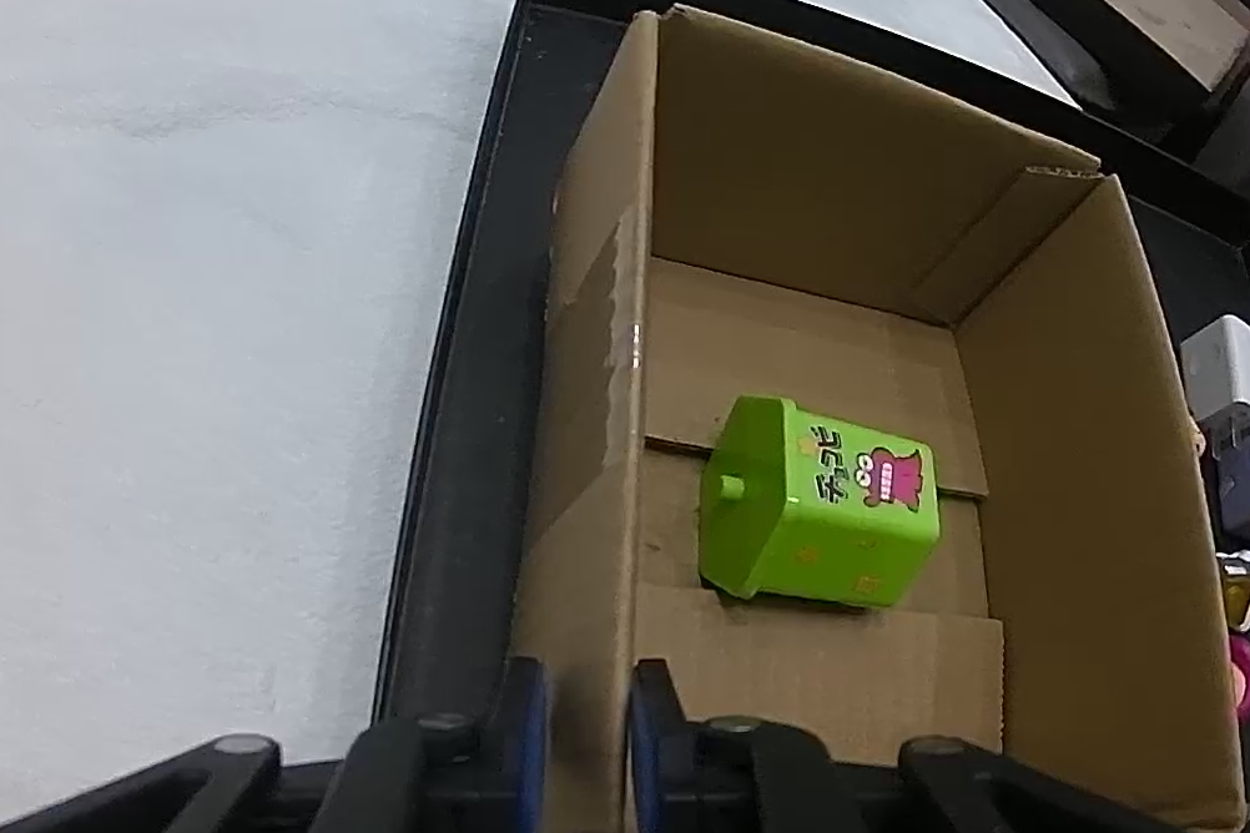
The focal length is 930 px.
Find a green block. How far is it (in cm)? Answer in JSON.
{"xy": [820, 508], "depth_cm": 21.1}
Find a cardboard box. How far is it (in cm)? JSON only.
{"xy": [777, 215], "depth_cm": 26.0}
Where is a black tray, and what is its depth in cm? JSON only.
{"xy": [1214, 255], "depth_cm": 39.4}
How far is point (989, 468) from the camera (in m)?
0.271
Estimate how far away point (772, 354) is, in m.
0.276
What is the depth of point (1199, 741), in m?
0.172
